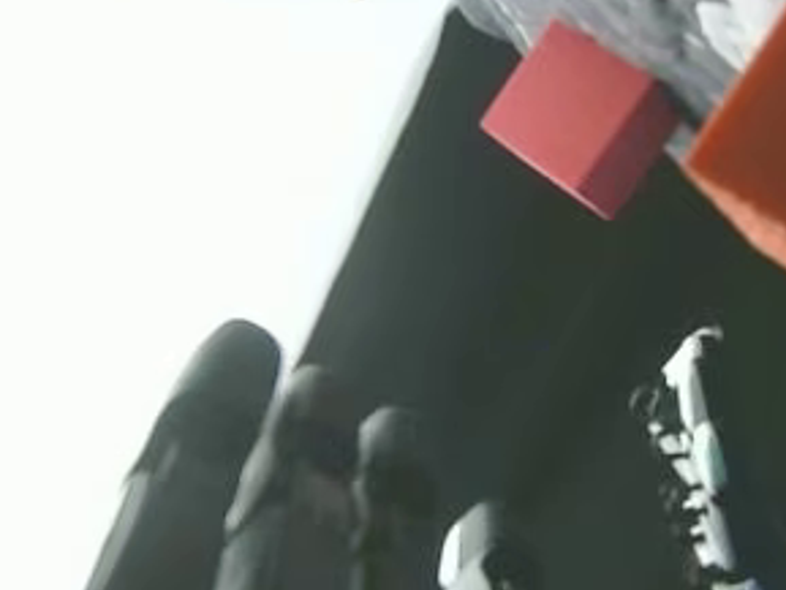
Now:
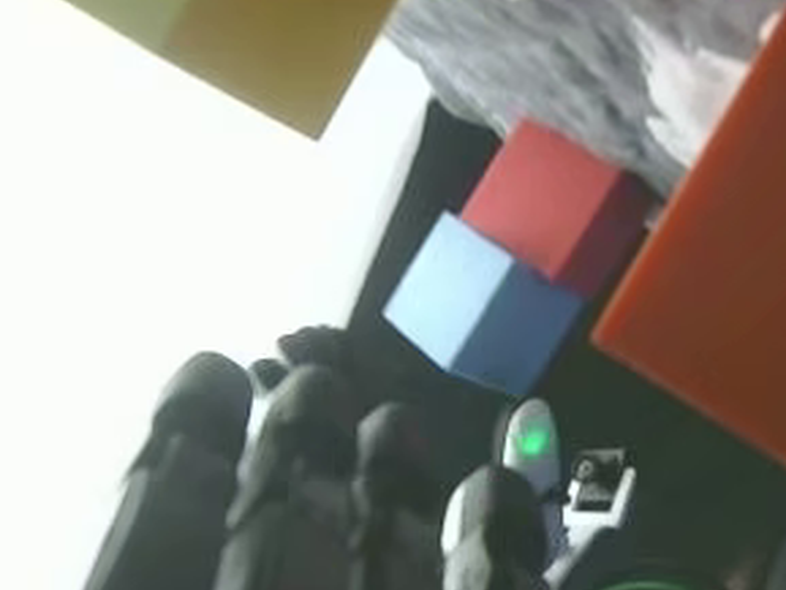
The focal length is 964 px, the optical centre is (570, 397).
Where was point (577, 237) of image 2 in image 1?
[602, 147]
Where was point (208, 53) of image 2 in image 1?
out of view
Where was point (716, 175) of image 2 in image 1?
out of view
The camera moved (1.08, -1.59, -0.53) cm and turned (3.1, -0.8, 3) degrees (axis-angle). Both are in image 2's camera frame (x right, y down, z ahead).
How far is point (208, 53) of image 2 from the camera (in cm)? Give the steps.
Same point in image 1: out of view, so can't triangulate
Depth by eye ~ 17.9 cm
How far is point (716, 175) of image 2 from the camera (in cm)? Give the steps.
Same point in image 1: out of view, so can't triangulate
Depth by eye ~ 11.5 cm
